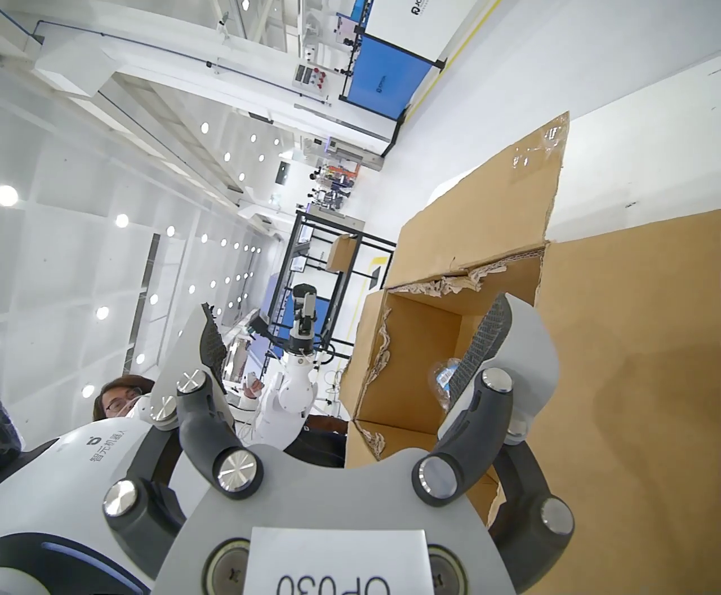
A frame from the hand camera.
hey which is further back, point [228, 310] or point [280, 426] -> point [228, 310]
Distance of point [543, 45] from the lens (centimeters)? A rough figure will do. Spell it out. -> one hundred forty centimetres
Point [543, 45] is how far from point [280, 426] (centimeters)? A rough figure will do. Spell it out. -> two hundred thirty-one centimetres
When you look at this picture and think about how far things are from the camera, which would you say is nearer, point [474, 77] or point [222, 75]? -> point [474, 77]
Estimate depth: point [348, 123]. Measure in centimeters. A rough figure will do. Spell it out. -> four hundred thirty-eight centimetres
